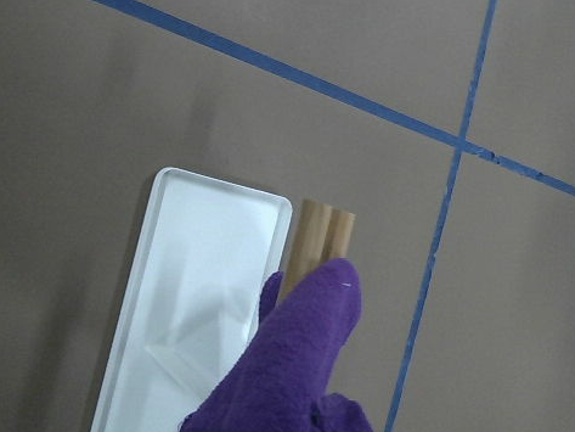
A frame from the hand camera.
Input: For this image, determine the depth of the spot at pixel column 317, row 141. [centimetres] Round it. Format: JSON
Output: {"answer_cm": 38}
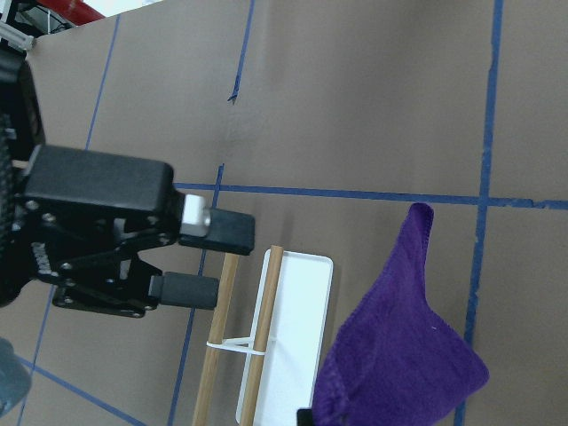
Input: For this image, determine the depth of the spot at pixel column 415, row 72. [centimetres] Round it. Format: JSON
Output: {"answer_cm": 54}
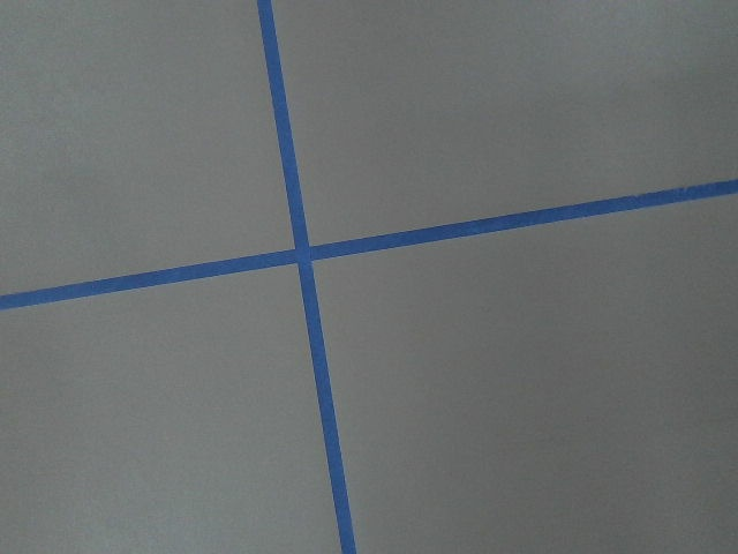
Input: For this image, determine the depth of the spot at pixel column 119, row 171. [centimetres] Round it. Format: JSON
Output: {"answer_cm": 37}
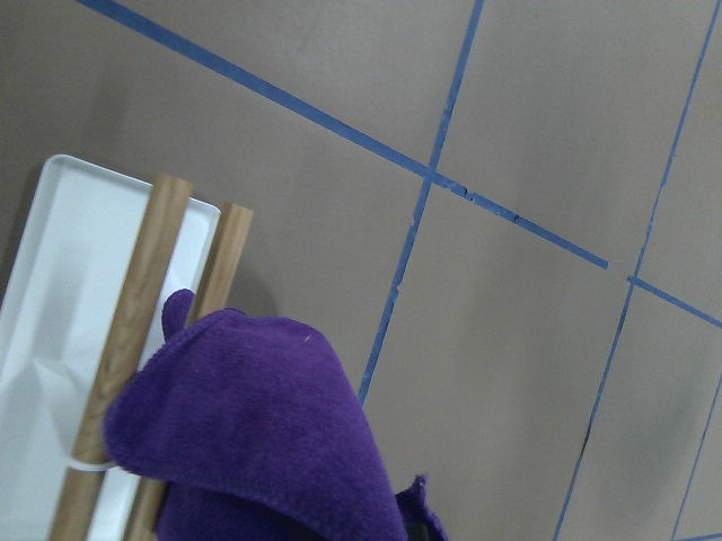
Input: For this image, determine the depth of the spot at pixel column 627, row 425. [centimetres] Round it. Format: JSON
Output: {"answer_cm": 77}
